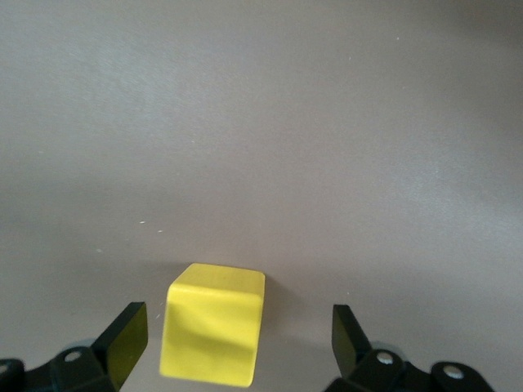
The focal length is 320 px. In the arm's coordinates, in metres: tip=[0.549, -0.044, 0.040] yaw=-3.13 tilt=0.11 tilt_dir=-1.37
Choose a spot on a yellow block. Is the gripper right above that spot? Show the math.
Yellow block: pixel (215, 301)
Spot straight below the gripper: (242, 312)
Error right in the picture: about -0.013 m
Error up in the picture: about 0.007 m
Picture right, in the arm's axes = (cos(yaw), sin(yaw)) = (cos(-3.13), sin(-3.13)) = (-1.000, -0.012)
Picture up, in the arm's axes = (-sin(yaw), cos(yaw)) = (0.012, -1.000)
Move = error right * picture right + error up * picture up = -0.013 * (-1.000, -0.012) + 0.007 * (0.012, -1.000) = (0.013, -0.007) m
New position = tip + move = (0.549, -0.044) + (0.013, -0.007) = (0.562, -0.051) m
Distance to move = sqrt(0.013^2 + (-0.007)^2) = 0.015 m
Lined up (within 0.02 m)? 0.015 < 0.02, so yes
